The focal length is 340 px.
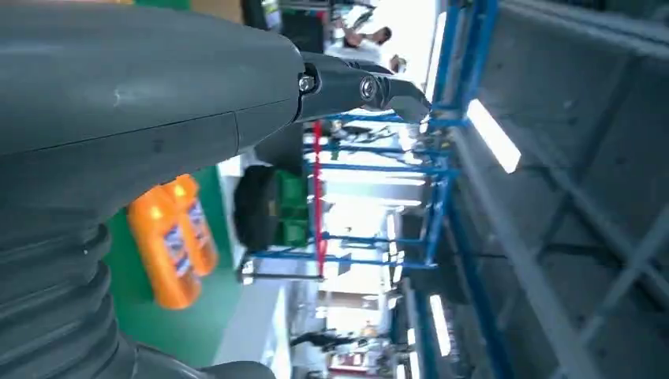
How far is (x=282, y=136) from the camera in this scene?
1090 millimetres

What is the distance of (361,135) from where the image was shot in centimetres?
399.1

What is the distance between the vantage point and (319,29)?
4.272ft
